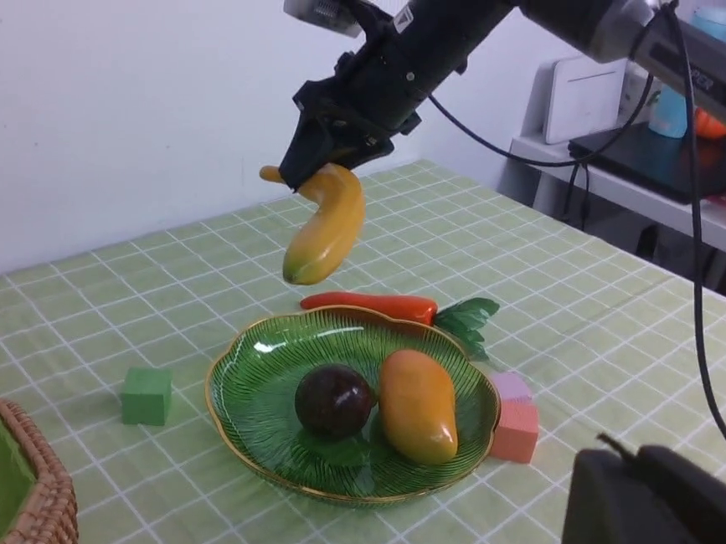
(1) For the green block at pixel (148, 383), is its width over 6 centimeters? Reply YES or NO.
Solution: NO
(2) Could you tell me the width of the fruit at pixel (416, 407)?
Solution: 5.9 centimeters
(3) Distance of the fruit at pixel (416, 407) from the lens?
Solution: 58.2 centimeters
